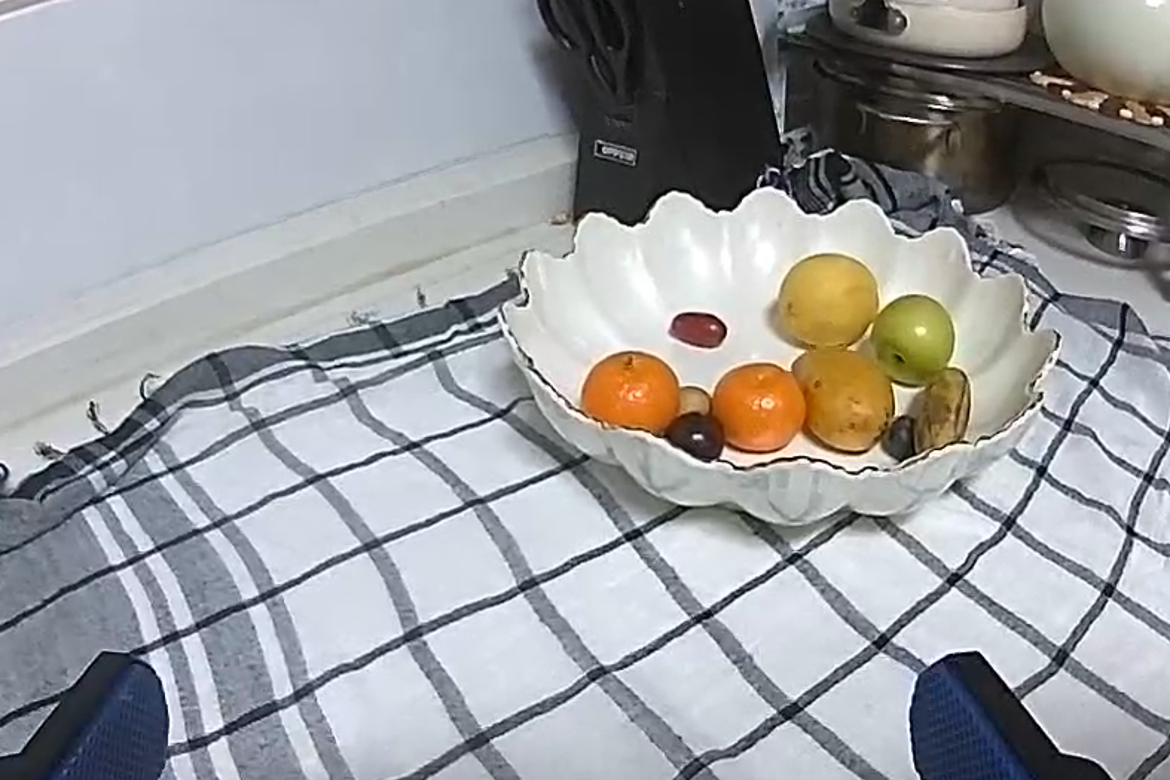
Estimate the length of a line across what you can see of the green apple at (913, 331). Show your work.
Physical size ≈ 5.0 cm
Opposite edges: (913, 294), (913, 387)
Size in the image = 387 - 294 = 93 px
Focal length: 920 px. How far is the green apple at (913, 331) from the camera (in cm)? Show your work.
Distance = focal length * physical size / size in the image = 920 * 5.0 / 93 = 49.5 cm
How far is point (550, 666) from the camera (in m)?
0.355
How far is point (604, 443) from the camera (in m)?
0.402
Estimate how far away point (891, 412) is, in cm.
43.2
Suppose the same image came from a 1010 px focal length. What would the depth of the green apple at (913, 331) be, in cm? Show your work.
Distance = focal length * physical size / size in the image = 1010 * 5.0 / 93 = 54.3 cm
